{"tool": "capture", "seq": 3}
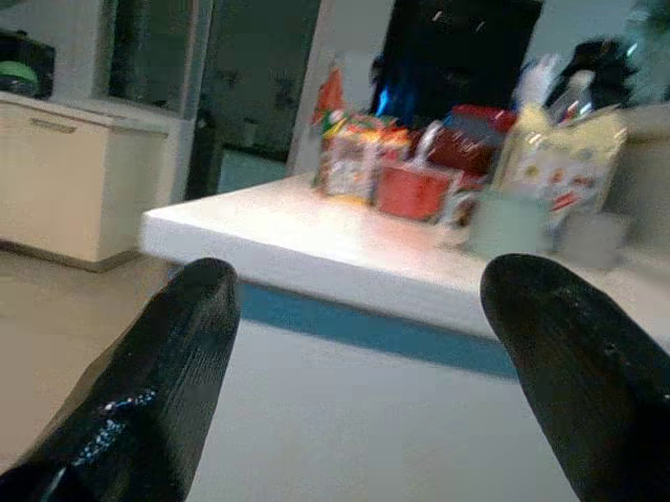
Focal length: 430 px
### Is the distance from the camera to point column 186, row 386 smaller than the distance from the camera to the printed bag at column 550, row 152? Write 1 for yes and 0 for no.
1

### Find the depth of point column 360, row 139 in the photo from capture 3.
0.757 meters.

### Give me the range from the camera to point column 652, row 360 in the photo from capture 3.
0.061 meters.

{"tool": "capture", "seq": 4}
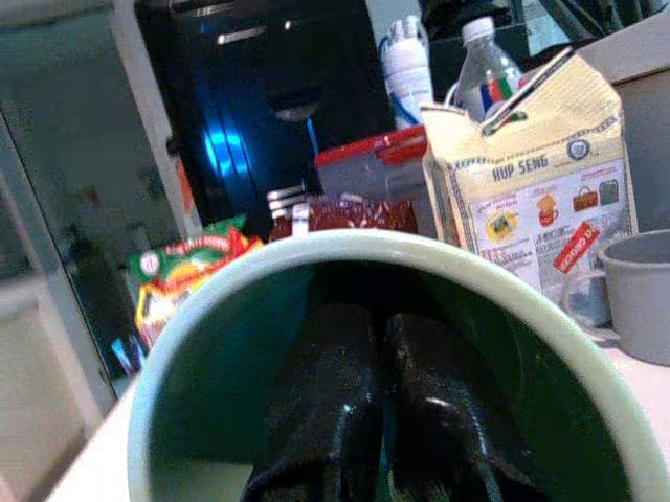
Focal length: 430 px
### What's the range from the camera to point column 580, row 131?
0.343 meters.

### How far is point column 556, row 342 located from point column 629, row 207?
0.367 meters.

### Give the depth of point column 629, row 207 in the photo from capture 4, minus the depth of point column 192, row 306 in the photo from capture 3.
0.281 meters.

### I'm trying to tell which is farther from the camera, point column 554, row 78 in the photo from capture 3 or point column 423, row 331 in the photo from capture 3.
Point column 554, row 78 in the photo from capture 3.

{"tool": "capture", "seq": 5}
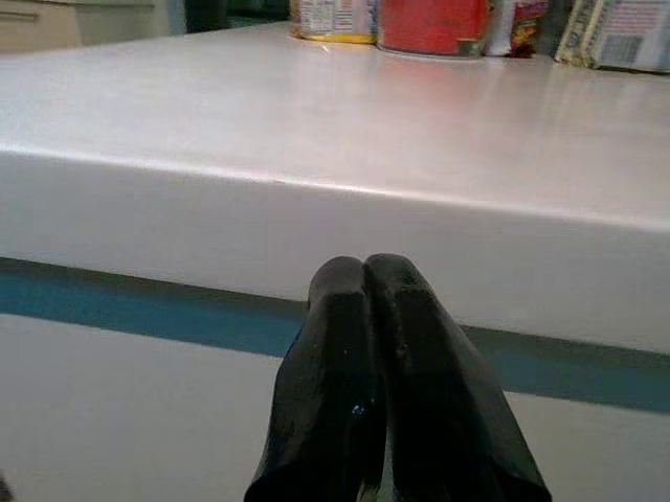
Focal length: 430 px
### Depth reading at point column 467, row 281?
0.122 meters.

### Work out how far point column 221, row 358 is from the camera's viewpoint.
0.166 meters.

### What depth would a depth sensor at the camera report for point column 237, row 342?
0.160 meters.

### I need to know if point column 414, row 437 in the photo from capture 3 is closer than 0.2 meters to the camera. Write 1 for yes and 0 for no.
0

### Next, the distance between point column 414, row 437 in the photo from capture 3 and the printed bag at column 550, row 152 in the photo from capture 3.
0.502 meters.

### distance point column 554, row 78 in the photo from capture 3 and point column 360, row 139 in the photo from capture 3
0.497 meters.

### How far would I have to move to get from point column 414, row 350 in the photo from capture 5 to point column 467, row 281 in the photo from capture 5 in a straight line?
0.062 meters.

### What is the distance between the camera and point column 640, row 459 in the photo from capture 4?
0.058 meters.

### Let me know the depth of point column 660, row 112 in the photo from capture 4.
0.350 meters.

